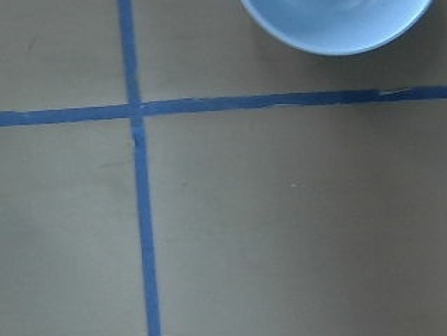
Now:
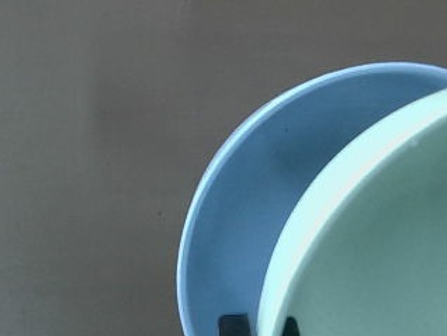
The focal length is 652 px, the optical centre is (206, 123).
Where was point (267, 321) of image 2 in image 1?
moved
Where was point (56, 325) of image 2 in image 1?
[173, 28]
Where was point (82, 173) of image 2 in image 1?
out of view
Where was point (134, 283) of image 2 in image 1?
[213, 2]
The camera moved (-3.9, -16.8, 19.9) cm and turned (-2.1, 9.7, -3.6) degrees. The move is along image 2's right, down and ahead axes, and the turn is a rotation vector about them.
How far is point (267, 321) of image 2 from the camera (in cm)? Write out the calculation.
Same point in image 1: it moved, so can't triangulate
Depth by eye ≈ 14.5 cm
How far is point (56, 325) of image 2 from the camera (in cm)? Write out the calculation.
Same point in image 1: (173, 28)
Lens distortion: small
With the camera's turn undone = (173, 28) rotated by (2.1, -9.7, 3.6) degrees = (67, -5)
Shift in y = -5 - 325 = -330 px
Pixels from centre = -5 - 123 = -128 px
Depth = (focal length · move down - pixels from centre · move ahead) / shift = (652 · (-16.8) - (-128) · 19.9) / (-330) = (-10953.6 - (-2547.2)) / (-330) = -8406.4 / (-330) = 25.5 cm
